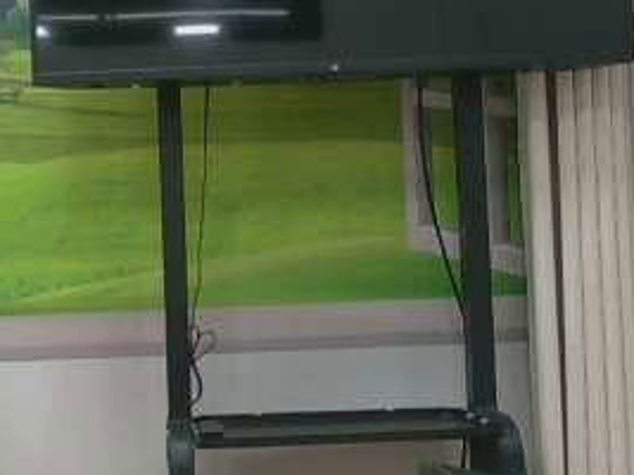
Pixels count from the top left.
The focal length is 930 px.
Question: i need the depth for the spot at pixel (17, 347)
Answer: About 5.5 ft.

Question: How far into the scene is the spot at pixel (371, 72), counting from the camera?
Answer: About 5.1 ft.

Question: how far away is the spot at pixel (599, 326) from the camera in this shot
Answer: About 5.4 ft.

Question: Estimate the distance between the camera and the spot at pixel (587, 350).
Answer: About 5.4 ft.

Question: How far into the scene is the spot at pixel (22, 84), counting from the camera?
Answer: About 5.5 ft.

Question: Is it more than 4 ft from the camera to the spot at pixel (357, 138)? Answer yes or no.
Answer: Yes.

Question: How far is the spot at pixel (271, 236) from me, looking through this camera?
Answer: About 5.7 ft.

